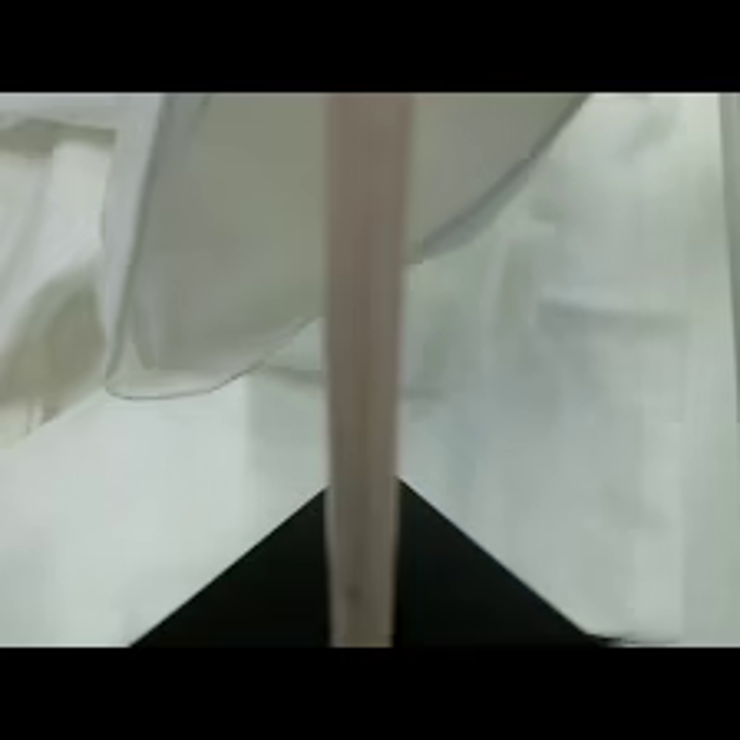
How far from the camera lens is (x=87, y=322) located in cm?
27.0

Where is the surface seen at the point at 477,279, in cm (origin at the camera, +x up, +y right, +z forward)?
(4.1, 5.2, 31.1)

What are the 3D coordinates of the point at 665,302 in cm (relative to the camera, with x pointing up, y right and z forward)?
(3.4, 13.4, 33.2)

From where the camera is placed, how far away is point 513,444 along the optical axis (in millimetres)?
309

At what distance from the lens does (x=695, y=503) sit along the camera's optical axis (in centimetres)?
32.7

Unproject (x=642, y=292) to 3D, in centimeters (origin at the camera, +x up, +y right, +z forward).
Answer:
(3.8, 12.4, 33.0)

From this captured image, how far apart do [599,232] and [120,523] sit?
219 millimetres

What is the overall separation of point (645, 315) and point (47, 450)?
0.781ft

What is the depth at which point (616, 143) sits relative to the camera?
13.10 inches

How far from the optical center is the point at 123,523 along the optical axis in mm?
264

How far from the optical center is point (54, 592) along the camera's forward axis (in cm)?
25.5

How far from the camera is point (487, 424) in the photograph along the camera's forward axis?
307mm

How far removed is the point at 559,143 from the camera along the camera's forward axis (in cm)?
32.5

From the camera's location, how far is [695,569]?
324 millimetres

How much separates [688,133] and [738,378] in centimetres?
10.7

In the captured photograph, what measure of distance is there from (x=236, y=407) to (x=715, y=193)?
8.97 inches

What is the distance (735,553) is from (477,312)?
0.149 meters
